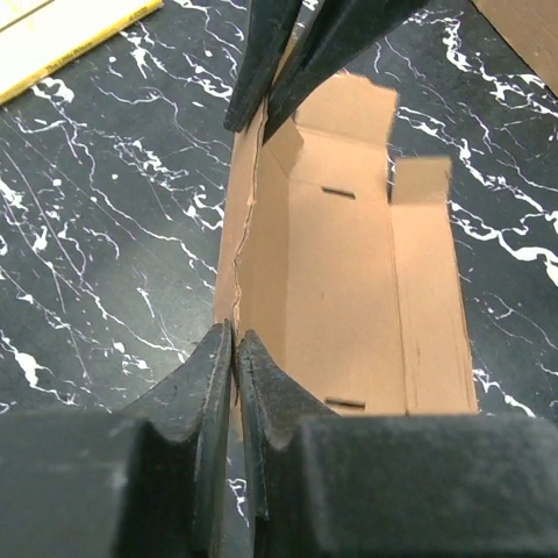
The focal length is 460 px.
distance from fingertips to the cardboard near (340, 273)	215 millimeters
